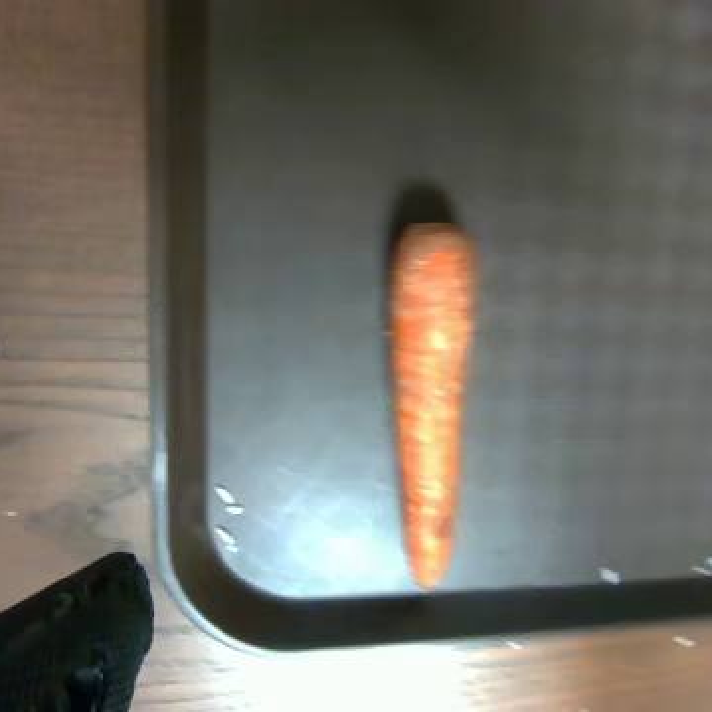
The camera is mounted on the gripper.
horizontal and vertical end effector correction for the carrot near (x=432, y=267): 0.2 centimetres left, 1.0 centimetres up
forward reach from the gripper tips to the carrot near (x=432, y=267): 11.8 centimetres
